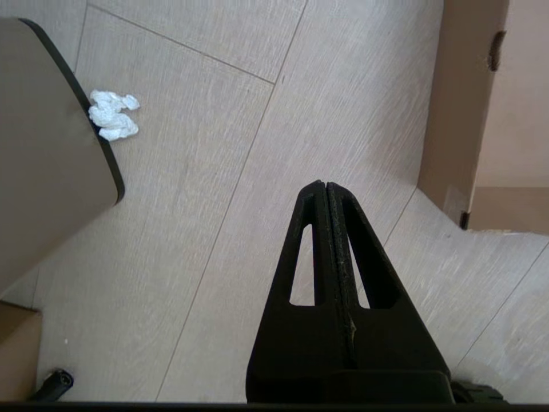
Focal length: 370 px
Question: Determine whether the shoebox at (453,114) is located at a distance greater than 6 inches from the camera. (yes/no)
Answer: Yes

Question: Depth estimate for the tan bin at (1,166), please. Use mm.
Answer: 291 millimeters

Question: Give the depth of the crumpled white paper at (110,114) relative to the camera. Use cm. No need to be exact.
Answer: 41 centimeters

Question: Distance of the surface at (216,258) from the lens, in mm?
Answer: 488 millimeters

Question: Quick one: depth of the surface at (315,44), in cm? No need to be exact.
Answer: 39 centimeters

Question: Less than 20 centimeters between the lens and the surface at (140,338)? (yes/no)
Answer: No

